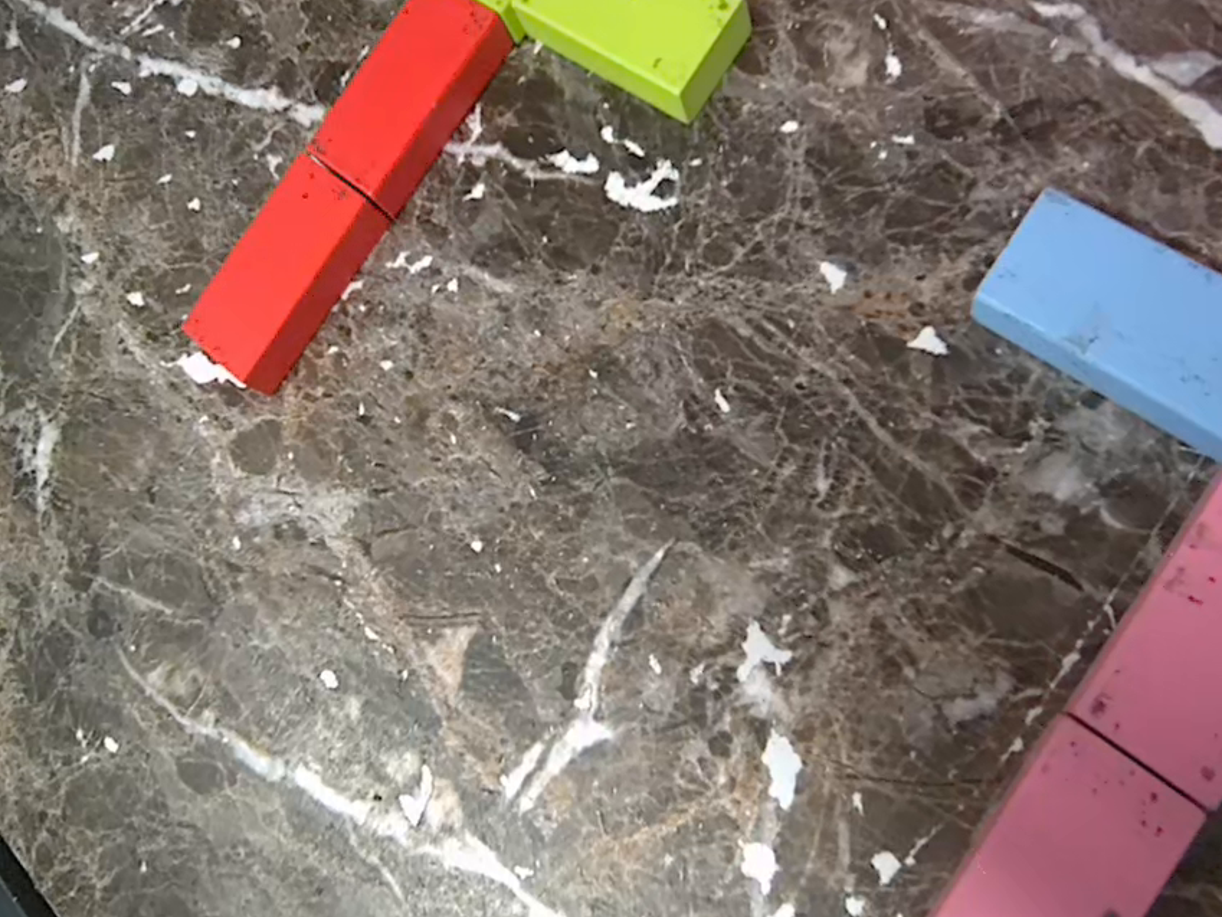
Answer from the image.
length of the red block @ x=438, y=55 (millimeters) = 61
the red block @ x=438, y=55 width, estimated (millimeters) = 33
farthest of the red block @ x=438, y=55 and the pink block @ x=1186, y=691 = red block
